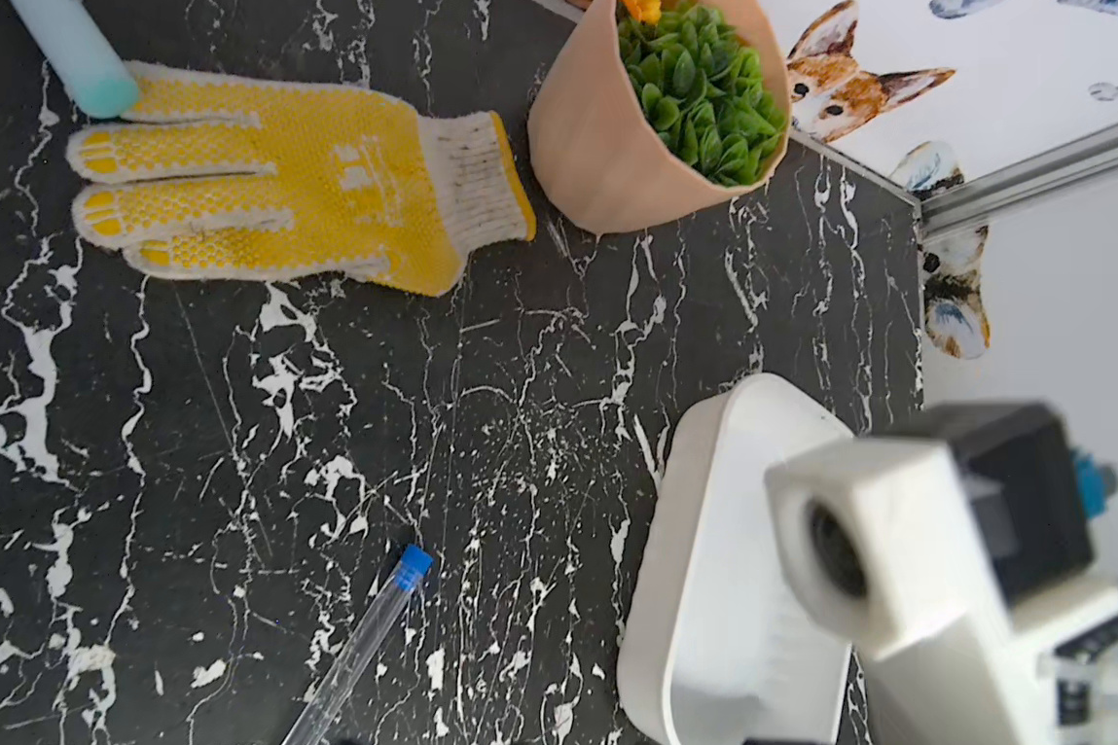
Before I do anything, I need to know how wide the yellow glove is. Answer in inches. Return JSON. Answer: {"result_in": 4.1}
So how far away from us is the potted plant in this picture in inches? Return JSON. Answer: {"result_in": 14.8}
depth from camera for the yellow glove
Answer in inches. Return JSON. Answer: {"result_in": 12.9}
